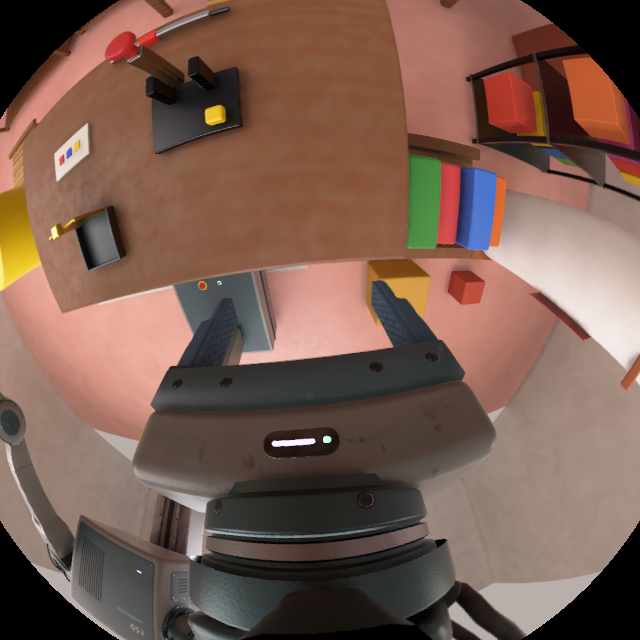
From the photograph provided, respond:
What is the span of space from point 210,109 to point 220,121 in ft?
0.09

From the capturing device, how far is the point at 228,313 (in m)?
0.15

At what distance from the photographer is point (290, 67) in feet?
0.65

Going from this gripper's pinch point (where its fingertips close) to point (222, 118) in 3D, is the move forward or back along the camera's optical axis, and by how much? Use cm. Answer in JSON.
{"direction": "forward", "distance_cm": 5.3}

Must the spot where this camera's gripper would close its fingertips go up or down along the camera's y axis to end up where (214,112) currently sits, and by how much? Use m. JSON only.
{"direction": "up", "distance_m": 0.284}

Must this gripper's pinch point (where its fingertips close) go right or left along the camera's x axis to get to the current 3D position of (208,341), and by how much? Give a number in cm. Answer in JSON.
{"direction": "left", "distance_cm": 4.8}

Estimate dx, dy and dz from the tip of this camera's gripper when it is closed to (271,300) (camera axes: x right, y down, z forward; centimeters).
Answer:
(-26.5, -9.8, 111.8)

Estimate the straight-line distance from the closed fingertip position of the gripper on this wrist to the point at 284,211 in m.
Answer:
0.25

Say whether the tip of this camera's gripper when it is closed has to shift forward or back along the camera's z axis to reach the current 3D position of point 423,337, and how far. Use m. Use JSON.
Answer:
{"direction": "back", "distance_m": 0.063}

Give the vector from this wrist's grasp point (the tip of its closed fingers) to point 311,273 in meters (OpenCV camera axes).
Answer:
(-0.035, -0.245, 1.090)

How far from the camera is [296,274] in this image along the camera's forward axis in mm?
1249

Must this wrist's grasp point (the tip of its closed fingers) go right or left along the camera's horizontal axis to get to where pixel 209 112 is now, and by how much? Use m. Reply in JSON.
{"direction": "left", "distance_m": 0.147}

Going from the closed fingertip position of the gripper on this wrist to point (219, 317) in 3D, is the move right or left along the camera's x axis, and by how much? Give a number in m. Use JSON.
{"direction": "left", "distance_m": 0.050}

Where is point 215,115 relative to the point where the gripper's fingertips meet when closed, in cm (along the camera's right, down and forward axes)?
(-13.7, -27.9, 4.5)

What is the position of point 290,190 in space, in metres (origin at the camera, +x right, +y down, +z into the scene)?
(-0.047, -0.208, 0.324)

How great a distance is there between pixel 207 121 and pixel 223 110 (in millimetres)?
29

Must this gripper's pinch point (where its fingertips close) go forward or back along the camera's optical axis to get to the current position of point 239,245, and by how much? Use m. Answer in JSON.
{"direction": "forward", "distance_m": 0.205}

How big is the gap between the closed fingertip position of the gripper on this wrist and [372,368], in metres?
0.10

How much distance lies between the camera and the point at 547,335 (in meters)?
1.79
